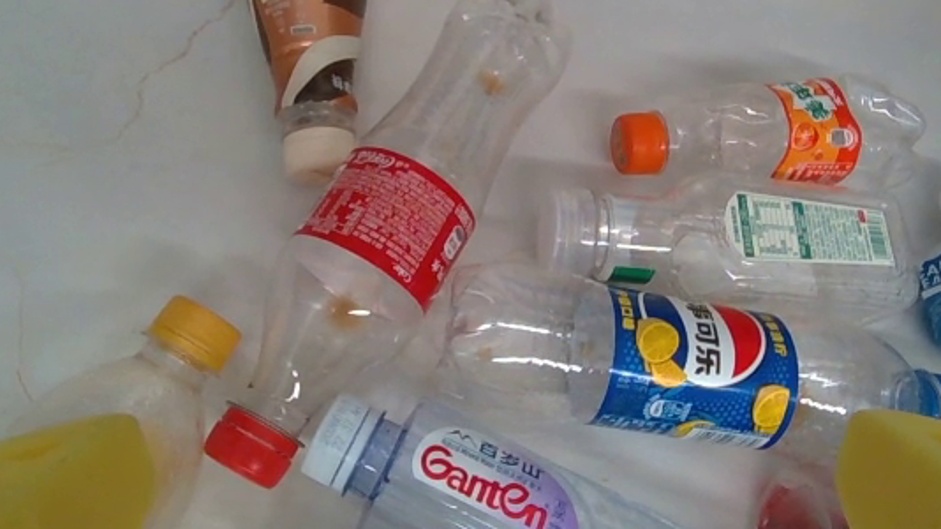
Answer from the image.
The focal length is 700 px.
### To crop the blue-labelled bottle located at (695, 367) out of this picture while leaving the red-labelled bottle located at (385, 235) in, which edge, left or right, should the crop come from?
right

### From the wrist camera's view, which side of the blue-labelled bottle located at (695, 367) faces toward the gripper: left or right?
left

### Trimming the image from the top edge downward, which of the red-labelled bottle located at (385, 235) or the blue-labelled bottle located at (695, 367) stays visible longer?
the blue-labelled bottle

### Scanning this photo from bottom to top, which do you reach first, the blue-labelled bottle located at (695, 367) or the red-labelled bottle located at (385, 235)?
the blue-labelled bottle

